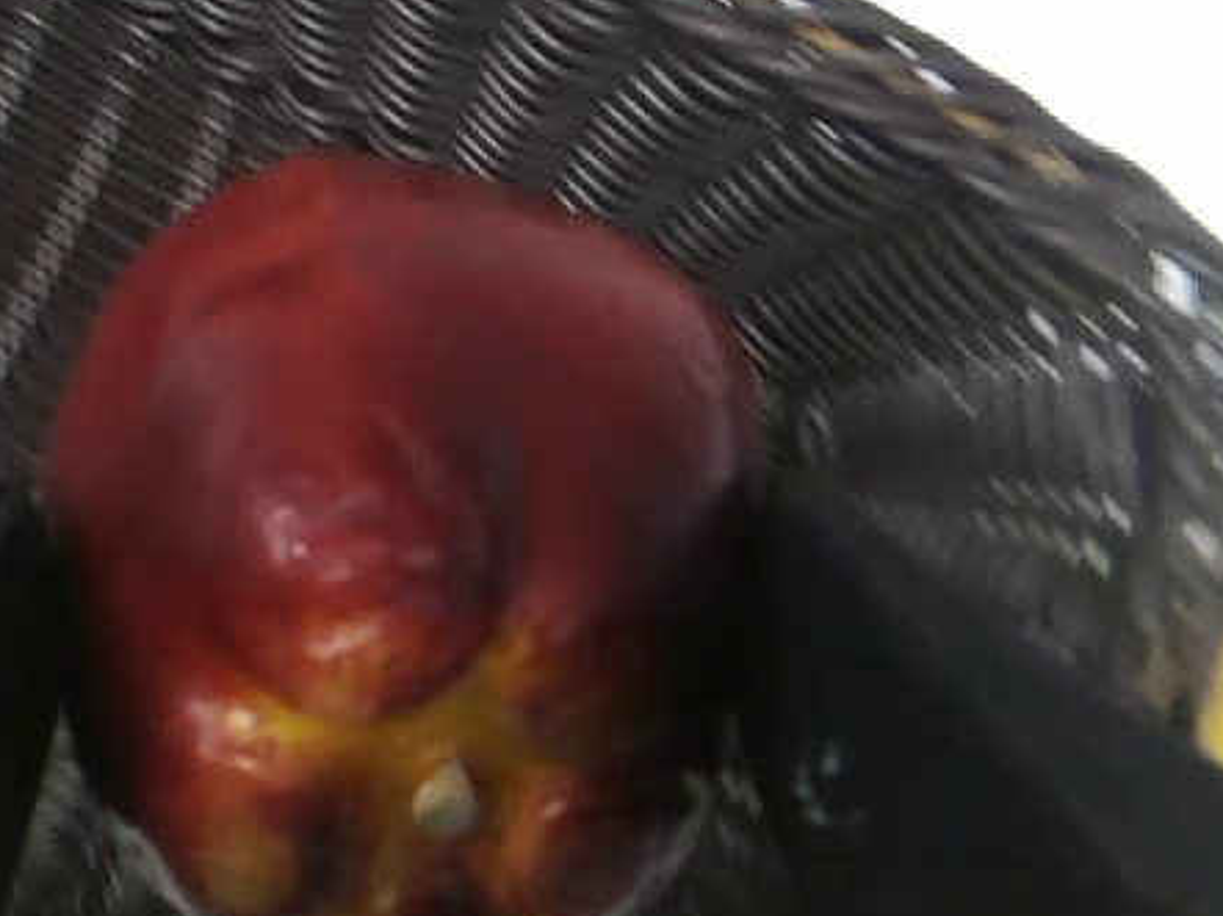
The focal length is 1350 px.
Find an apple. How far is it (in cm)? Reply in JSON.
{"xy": [399, 582], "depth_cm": 8.9}
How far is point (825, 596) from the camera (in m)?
0.099
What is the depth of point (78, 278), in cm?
27.9
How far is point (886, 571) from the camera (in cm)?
10.1
